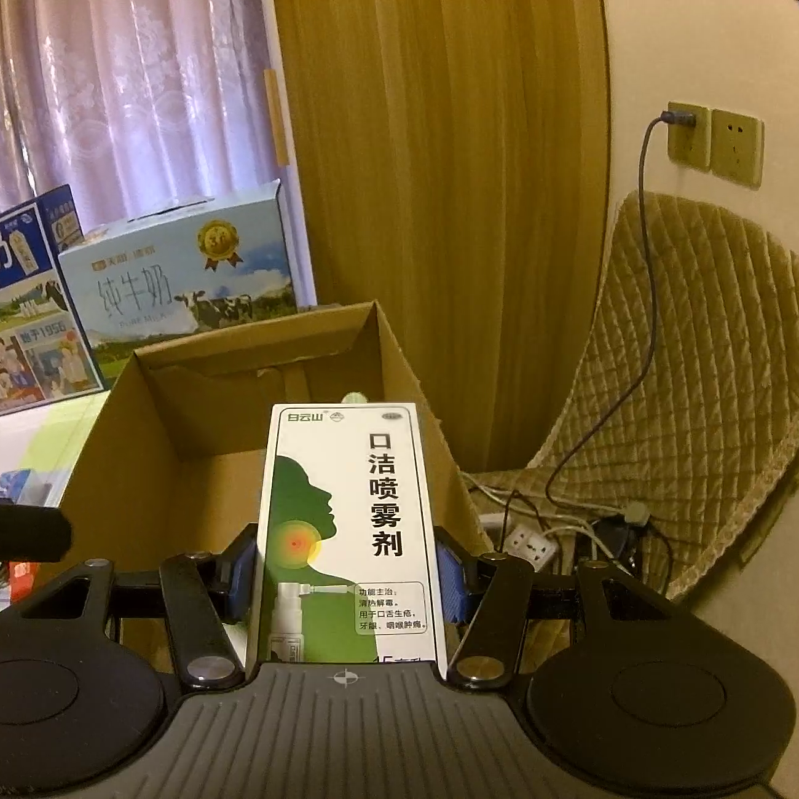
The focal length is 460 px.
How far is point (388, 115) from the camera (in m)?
0.514
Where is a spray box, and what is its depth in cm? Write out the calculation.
Pixel: (353, 523)
Endpoints: (257, 532), (433, 533)
Span in the image = √((433 − 257)² + (533 − 532)²) = 176 px
Actual span ≈ 5.1 cm
Distance from the camera = focal length × actual span / span in the image = 460 × 5.1 / 176 = 13.3 cm
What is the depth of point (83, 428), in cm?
50.9
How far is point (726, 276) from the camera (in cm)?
36.9
